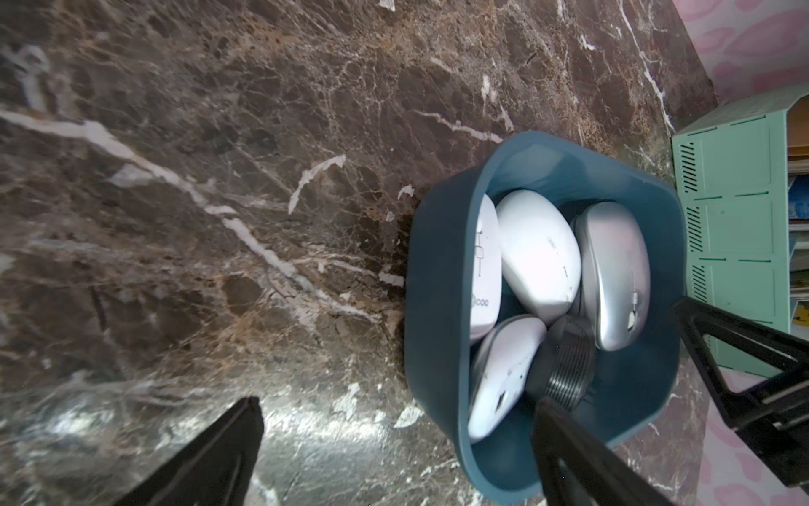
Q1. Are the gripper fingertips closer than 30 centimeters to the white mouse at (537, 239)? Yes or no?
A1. Yes

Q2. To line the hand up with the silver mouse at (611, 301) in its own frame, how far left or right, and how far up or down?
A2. 16.4 centimeters to the right, then 4.0 centimeters down

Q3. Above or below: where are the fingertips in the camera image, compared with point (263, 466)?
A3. Above

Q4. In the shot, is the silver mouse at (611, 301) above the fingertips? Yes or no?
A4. Yes

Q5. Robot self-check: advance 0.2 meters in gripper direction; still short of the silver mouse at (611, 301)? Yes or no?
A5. No

